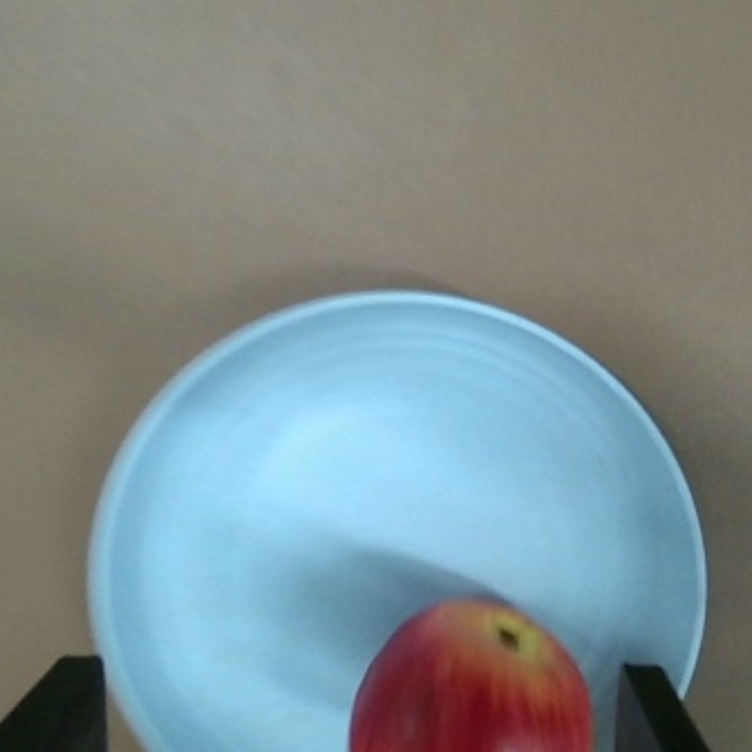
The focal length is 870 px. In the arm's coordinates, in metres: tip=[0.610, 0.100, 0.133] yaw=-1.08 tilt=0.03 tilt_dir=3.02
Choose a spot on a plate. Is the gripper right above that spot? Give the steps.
Plate: pixel (298, 491)
Spot straight below the gripper: (394, 522)
Gap right in the image ≈ -0.032 m
Gap up in the image ≈ 0.012 m
Image right, in the arm's axes = (cos(yaw), sin(yaw)) = (cos(-1.08), sin(-1.08)) = (0.471, -0.882)
Image up, in the arm's axes = (-sin(yaw), cos(yaw)) = (0.882, 0.471)
Move = gap right · image right + gap up · image up = -0.032 · (0.471, -0.882) + 0.012 · (0.882, 0.471) = (-0.004, 0.034) m
New position = tip + move = (0.610, 0.100) + (-0.004, 0.034) = (0.606, 0.134) m
Distance to move = √((-0.004)² + 0.034²) = 0.034 m
Lined up (within 0.02 m)? 0.034 ≥ 0.02, so no
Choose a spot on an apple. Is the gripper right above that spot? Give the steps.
Apple: pixel (473, 726)
Spot straight below the gripper: (394, 522)
Gap right in the image ≈ 0.024 m
Gap up in the image ≈ -0.044 m
Image right, in the arm's axes = (cos(yaw), sin(yaw)) = (cos(-1.08), sin(-1.08)) = (0.471, -0.882)
Image up, in the arm's axes = (-sin(yaw), cos(yaw)) = (0.882, 0.471)
Move = gap right · image right + gap up · image up = 0.024 · (0.471, -0.882) + (-0.044) · (0.882, 0.471) = (-0.028, -0.042) m
New position = tip + move = (0.610, 0.100) + (-0.028, -0.042) = (0.582, 0.058) m
Distance to move = √((-0.028)² + (-0.042)²) = 0.050 m
Lined up (within 0.02 m)? 0.050 ≥ 0.02, so no
